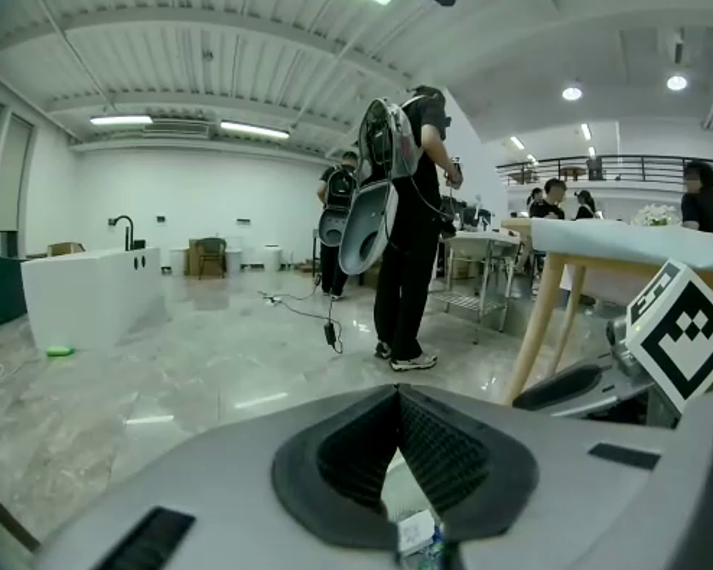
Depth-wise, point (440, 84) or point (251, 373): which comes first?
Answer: The closer one is point (251, 373).
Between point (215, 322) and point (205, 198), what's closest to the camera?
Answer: I'd say point (215, 322).
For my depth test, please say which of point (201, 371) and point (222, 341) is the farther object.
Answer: Point (222, 341) sits farther back.
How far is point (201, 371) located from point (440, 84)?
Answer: ~331 centimeters
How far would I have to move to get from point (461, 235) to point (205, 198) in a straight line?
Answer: Somewhere around 481 centimeters.
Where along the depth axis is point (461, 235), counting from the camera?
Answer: About 143 centimeters.
